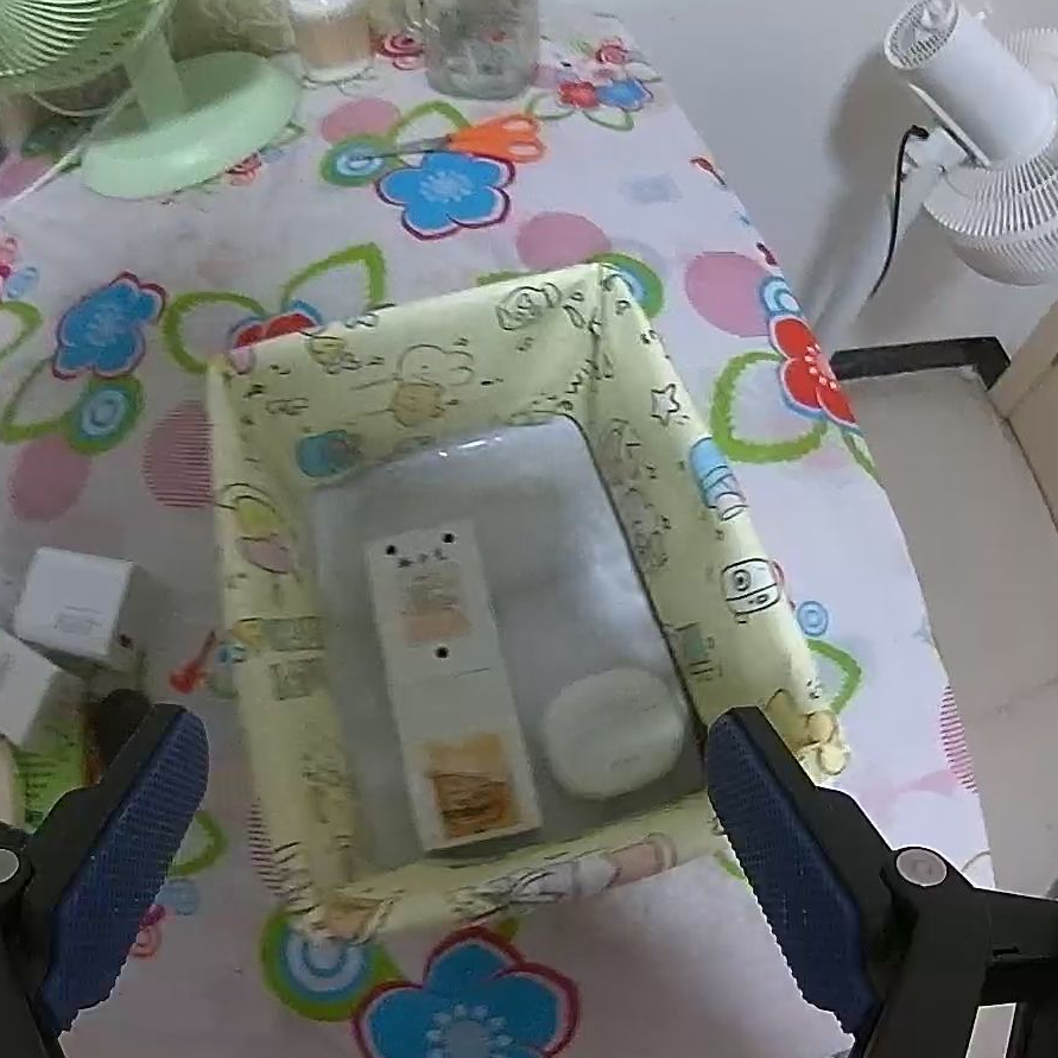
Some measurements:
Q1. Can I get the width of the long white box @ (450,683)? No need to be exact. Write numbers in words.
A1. Four centimetres.

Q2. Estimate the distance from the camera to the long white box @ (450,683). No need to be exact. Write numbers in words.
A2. Twenty-six centimetres.

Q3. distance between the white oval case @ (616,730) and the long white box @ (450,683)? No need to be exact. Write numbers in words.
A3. Six centimetres.

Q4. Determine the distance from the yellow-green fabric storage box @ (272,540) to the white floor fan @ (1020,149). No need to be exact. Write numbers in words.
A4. Sixty-nine centimetres.

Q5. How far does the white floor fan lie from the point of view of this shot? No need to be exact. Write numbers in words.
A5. Forty-four centimetres.

